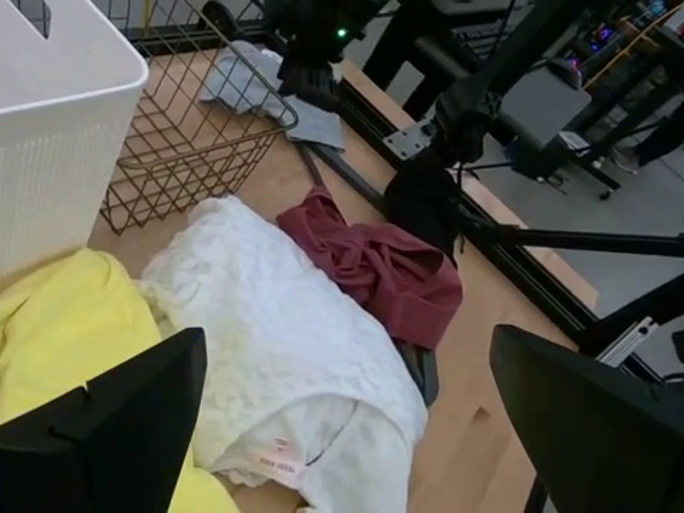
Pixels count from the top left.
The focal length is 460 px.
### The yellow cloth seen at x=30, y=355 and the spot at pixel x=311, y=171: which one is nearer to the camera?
the yellow cloth seen at x=30, y=355

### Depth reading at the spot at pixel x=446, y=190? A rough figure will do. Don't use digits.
seventy centimetres

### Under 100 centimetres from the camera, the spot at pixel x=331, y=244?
yes

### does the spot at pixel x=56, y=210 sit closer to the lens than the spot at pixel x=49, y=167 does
no

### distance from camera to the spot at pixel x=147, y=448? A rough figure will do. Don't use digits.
seven centimetres

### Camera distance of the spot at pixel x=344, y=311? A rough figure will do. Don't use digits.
forty-three centimetres

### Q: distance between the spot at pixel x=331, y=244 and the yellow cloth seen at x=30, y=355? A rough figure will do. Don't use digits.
twenty-nine centimetres

